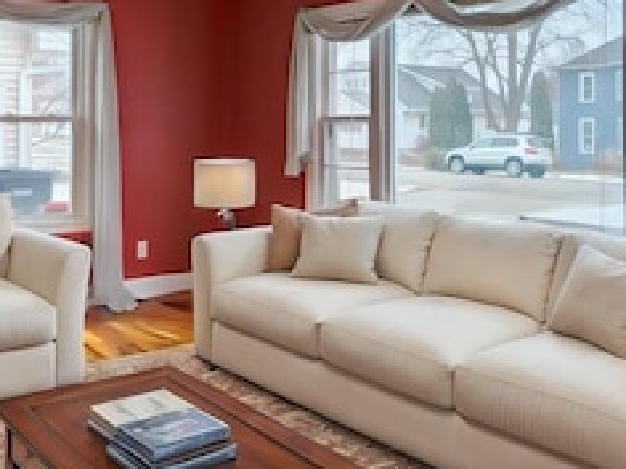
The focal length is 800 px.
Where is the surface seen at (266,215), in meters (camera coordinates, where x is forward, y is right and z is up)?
(5.87, -0.36, 0.16)

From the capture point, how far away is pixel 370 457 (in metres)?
3.31

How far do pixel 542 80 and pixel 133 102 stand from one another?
287 cm

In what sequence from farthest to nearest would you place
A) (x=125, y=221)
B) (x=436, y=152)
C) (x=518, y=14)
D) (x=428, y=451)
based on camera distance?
(x=125, y=221) → (x=436, y=152) → (x=518, y=14) → (x=428, y=451)

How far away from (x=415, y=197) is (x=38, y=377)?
243 cm

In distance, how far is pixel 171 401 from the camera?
8.27ft

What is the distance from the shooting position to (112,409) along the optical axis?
96.2 inches

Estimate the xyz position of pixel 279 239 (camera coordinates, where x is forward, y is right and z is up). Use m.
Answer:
(4.29, -0.19, -0.01)

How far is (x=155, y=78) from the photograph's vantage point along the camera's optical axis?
5.71 meters

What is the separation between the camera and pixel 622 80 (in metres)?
3.88

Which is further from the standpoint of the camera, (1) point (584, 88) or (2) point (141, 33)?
(2) point (141, 33)

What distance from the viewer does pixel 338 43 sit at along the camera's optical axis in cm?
530

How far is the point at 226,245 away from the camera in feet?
13.8

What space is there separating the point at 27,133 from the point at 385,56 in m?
2.46

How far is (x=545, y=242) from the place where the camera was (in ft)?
11.7

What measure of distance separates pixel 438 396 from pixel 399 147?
2284 millimetres

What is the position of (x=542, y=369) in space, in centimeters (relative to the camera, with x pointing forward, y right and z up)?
(282, 74, -42)

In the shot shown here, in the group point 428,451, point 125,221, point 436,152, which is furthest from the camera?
point 125,221

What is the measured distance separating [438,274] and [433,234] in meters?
0.23

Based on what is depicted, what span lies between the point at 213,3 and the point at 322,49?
1.14 metres

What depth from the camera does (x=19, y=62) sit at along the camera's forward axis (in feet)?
16.7

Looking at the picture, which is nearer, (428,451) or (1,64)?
(428,451)
